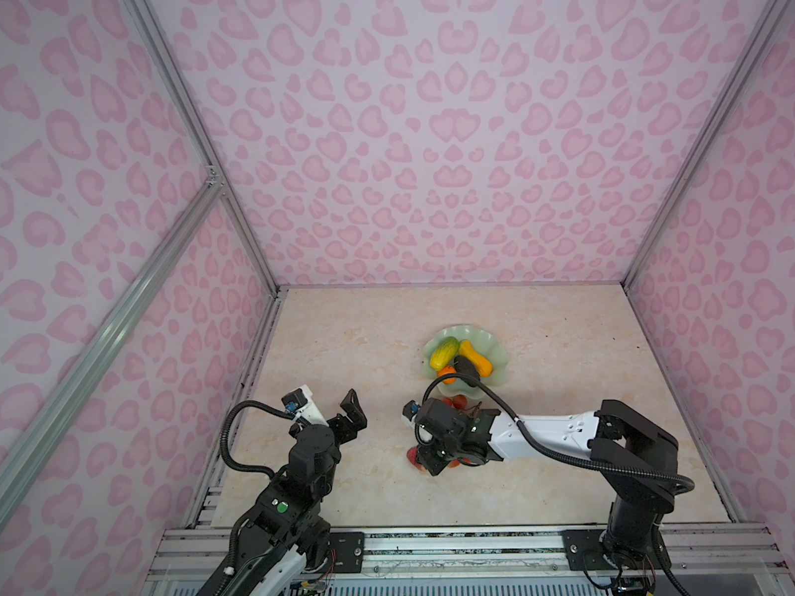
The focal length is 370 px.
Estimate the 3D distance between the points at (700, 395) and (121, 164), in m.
1.387
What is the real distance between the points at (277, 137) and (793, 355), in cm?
120.5
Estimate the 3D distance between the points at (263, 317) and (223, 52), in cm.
71.8
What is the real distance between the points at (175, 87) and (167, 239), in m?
0.321
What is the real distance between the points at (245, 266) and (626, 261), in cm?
119.5
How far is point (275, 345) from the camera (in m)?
1.095
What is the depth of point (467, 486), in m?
0.836
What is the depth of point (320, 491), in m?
0.618
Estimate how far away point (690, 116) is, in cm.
86.8
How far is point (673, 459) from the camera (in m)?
0.481
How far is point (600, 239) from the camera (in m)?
1.139
